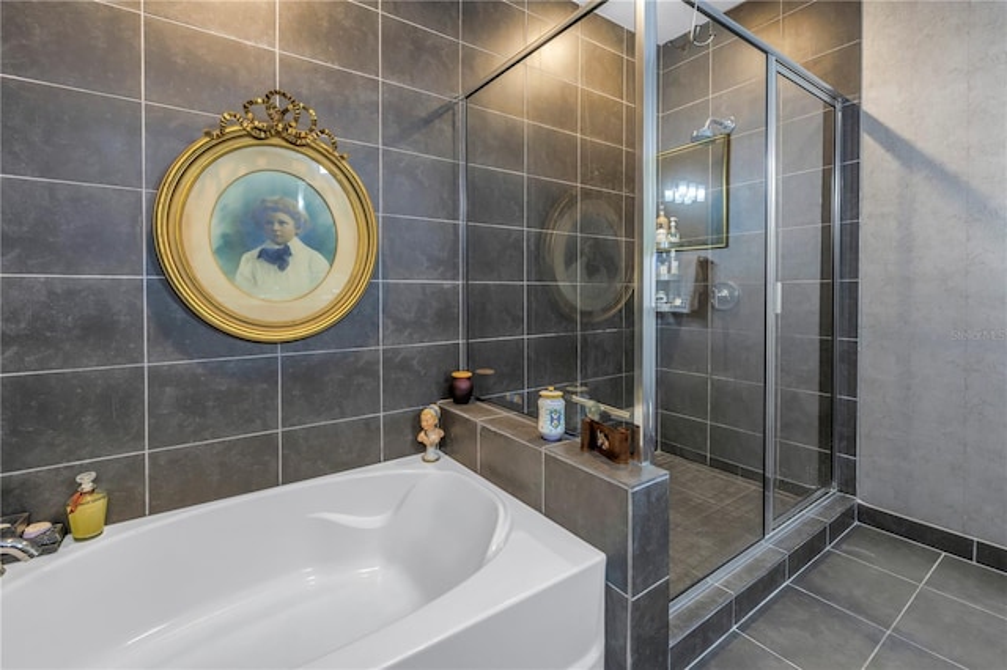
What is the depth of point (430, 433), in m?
1.83
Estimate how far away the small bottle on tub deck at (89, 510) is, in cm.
127.4
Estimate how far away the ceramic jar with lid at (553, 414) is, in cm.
149.9
